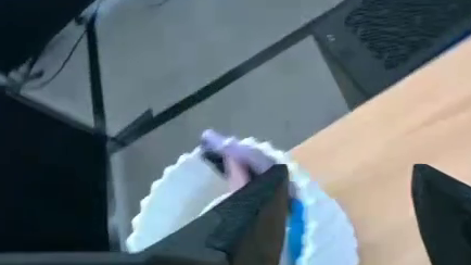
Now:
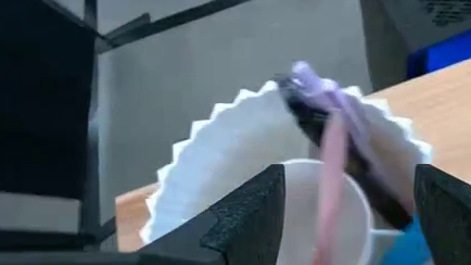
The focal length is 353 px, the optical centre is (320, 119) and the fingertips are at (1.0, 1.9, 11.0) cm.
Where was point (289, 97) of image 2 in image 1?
[204, 153]
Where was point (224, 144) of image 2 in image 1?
[179, 196]
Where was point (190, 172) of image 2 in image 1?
[157, 218]
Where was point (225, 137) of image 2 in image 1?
[178, 190]
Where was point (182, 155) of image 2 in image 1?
[148, 206]
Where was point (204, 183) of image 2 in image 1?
[172, 223]
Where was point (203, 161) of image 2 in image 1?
[166, 209]
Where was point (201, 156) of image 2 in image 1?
[163, 206]
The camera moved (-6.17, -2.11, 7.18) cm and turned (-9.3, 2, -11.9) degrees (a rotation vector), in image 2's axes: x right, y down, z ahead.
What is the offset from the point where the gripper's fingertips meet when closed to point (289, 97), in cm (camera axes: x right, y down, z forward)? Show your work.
Match in image 1: (204, 153)
Lens distortion: small
Corrected for the turn = (204, 153) rotated by (9.3, -2, 11.9) degrees = (191, 70)
Parallax in x = 191 - 289 = -98 px
Pixels from centre = 191 - 320 = -129 px
Depth = (focal length * move right - pixels from centre * move ahead) / parallax = (353 * (-6.17) - (-129) * 7.18) / (-98) = (-2178.01 - (-926.22)) / (-98) = -1251.79 / (-98) = 12.8 cm
Right of the camera = (x - centre x) * depth / focal length = (289 - 320) * 12.8 / 353 = -1.1 cm
Down from the camera = (y - centre y) * depth / focal length = (97 - 119) * 12.8 / 353 = -0.8 cm
Offset = (right, down, depth) - fingertips = (-1.1, -0.8, 12.8) - (1.0, 1.9, 11.0) = (-2.1, -2.7, 1.8) cm
Between the fingers? no
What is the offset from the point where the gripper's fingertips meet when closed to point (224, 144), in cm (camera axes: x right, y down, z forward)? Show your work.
Match in image 1: (179, 196)
Lens distortion: small
Corrected for the turn = (179, 196) rotated by (9.3, -2, 11.9) degrees = (160, 107)
Parallax in x = 160 - 224 = -64 px
Pixels from centre = 160 - 320 = -160 px
Depth = (focal length * move right - pixels from centre * move ahead) / parallax = (353 * (-6.17) - (-160) * 7.18) / (-64) = (-2178.01 - (-1148.8)) / (-64) = -1029.21 / (-64) = 16.1 cm
Right of the camera = (x - centre x) * depth / focal length = (224 - 320) * 16.1 / 353 = -4.4 cm
Down from the camera = (y - centre y) * depth / focal length = (144 - 119) * 16.1 / 353 = 1.1 cm
Offset = (right, down, depth) - fingertips = (-4.4, 1.1, 16.1) - (1.0, 1.9, 11.0) = (-5.4, -0.8, 5.1) cm
Between the fingers? no
